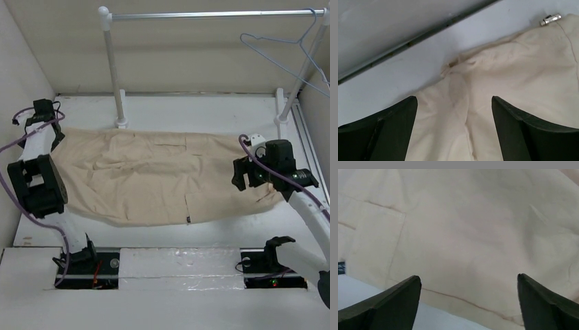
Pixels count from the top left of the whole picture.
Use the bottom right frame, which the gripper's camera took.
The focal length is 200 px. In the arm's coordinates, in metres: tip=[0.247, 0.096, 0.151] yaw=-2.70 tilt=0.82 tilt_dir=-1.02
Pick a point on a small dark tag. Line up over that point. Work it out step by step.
Small dark tag: at (340, 266)
Spot straight below the gripper: (483, 261)
Error right in the picture: about -0.213 m
Error up in the picture: about -0.009 m
Picture right, in the arm's axes = (cos(yaw), sin(yaw)) = (cos(-2.70), sin(-2.70)) = (-0.904, -0.427)
Picture up, in the arm's axes = (-sin(yaw), cos(yaw)) = (0.427, -0.904)
Move = error right * picture right + error up * picture up = -0.213 * (-0.904, -0.427) + (-0.009) * (0.427, -0.904) = (0.189, 0.099) m
Goal = tip + move = (0.247, 0.096) + (0.189, 0.099) = (0.436, 0.195) m
Length of the move = sqrt(0.189^2 + 0.099^2) = 0.213 m
Already lined up (within 0.02 m)? 0.213 >= 0.02, so no
